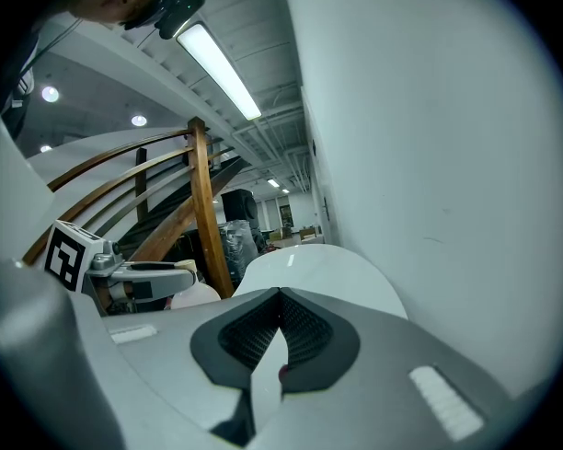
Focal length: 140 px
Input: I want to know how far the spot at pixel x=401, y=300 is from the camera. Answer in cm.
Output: Close to 26.5 cm.
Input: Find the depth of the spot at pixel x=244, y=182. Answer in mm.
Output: 3457 mm, roughly.
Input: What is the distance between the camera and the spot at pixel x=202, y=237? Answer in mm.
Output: It's 1268 mm away.
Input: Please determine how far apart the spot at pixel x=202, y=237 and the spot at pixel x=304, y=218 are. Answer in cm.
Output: About 328.0 cm apart.
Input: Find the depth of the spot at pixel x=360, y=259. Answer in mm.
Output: Looks like 536 mm.
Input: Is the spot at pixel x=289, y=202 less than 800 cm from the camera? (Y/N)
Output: Y
